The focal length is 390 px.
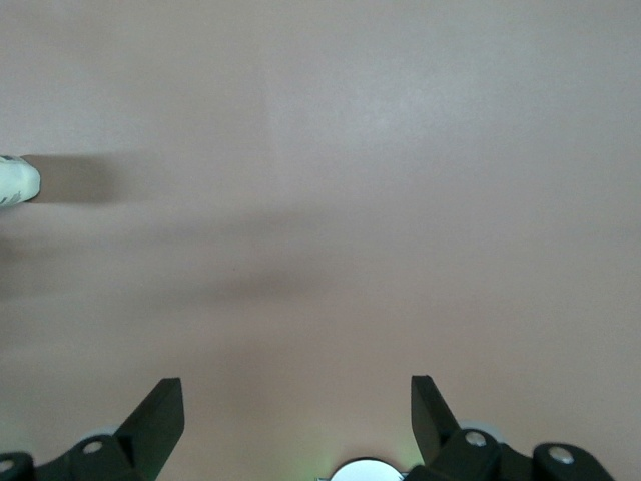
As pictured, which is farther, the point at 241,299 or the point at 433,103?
the point at 241,299

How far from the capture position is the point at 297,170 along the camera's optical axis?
23.62 inches

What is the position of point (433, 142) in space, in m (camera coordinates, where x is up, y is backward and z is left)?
(0.151, -0.589, -0.168)

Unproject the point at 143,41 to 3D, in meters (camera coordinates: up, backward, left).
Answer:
(0.293, -0.560, 0.261)

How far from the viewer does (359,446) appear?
70.9 centimetres

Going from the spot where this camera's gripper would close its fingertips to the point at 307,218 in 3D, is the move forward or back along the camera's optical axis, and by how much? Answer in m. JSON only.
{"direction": "forward", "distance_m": 0.453}

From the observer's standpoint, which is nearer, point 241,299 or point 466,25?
point 466,25

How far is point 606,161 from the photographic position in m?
0.59

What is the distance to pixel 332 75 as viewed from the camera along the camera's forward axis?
0.57m

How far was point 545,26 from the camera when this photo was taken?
55.1cm

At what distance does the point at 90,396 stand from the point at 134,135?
1.543 ft

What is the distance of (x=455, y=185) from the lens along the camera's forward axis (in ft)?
1.98

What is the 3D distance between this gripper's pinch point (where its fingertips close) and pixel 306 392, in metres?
0.56

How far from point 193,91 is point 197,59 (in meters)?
0.05

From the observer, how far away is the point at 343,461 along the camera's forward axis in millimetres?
717

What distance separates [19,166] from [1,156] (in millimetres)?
30

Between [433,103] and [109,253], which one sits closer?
[433,103]

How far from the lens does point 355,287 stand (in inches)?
25.24

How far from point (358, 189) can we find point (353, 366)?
0.30 meters

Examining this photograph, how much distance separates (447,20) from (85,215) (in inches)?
24.69

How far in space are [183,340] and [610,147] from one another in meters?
0.75

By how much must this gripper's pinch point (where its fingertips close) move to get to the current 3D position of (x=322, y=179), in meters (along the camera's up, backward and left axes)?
(0.156, -0.439, -0.010)

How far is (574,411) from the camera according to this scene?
2.254 ft

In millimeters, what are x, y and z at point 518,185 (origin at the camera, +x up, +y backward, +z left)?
(88, -602, -305)

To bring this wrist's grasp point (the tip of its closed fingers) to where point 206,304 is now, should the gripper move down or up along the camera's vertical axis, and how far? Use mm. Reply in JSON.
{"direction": "down", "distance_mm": 44}
